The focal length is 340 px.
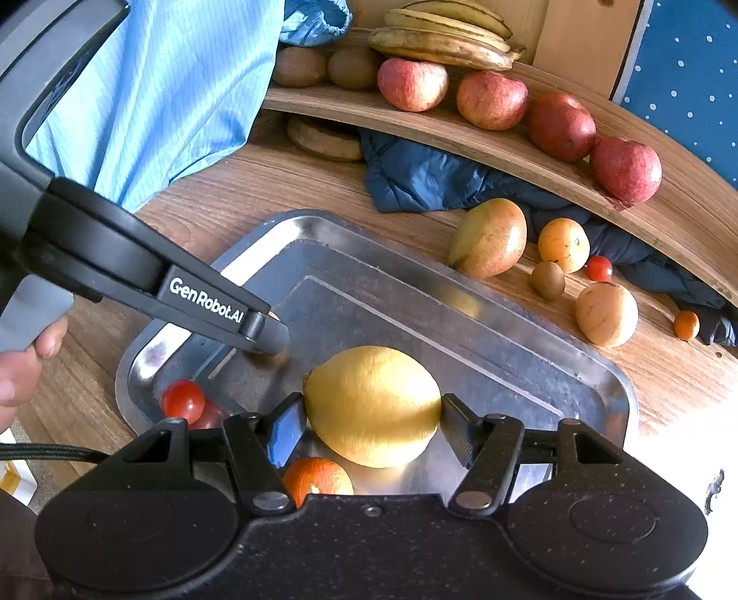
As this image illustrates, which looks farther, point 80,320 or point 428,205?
point 428,205

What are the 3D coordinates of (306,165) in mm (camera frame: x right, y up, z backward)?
(-68, 159, -329)

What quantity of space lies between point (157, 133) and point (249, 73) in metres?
0.10

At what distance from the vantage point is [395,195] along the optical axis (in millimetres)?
287

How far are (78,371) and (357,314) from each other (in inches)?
8.14

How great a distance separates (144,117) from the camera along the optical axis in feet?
0.76

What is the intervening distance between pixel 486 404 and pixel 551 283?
0.11 m

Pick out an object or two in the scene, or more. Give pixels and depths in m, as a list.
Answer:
- shelf (508, 139): 0.269 m
- big yellow lemon (372, 406): 0.124 m
- cherry tomato (183, 401): 0.159 m
- orange citrus (316, 480): 0.136 m

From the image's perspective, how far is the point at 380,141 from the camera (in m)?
0.29

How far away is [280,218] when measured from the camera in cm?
25.1

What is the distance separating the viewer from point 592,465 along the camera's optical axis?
0.200 ft

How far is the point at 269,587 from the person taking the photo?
0.04 meters

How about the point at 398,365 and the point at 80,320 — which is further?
the point at 80,320

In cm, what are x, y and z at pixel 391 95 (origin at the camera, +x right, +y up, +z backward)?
(1.7, 19.9, -26.3)

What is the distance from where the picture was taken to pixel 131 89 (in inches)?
7.14

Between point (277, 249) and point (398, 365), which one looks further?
point (277, 249)

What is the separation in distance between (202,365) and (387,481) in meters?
0.13

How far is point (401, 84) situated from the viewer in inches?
9.74
